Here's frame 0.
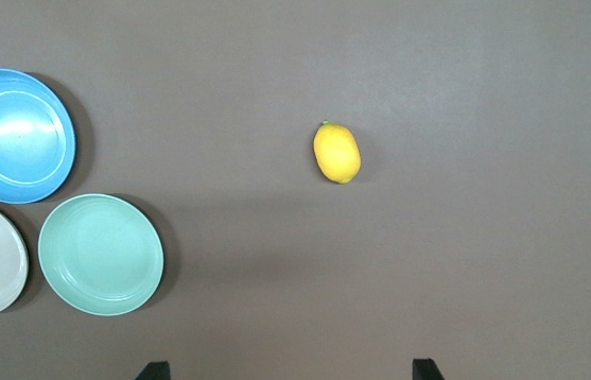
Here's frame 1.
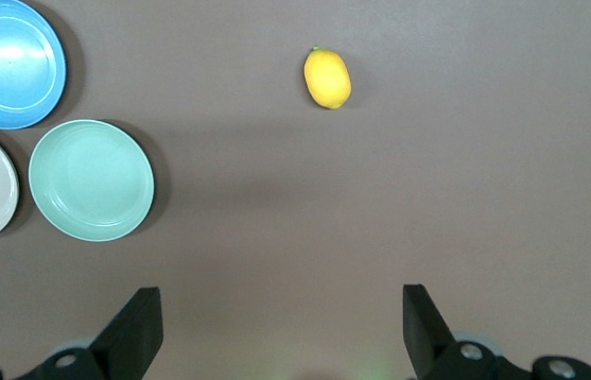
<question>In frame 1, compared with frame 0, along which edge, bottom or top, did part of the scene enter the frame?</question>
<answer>Bottom.</answer>
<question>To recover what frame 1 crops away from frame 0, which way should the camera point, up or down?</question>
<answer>Up.</answer>
